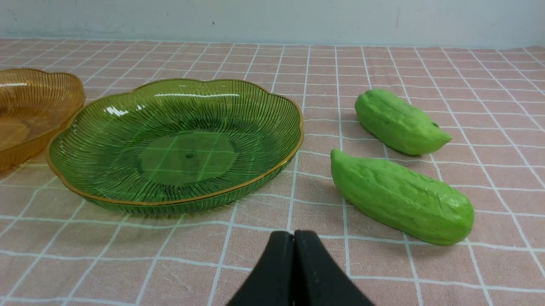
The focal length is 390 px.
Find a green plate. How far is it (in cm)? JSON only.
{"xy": [106, 202], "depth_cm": 31.0}
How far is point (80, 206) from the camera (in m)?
0.35
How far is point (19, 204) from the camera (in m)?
0.35
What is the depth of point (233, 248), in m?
0.31
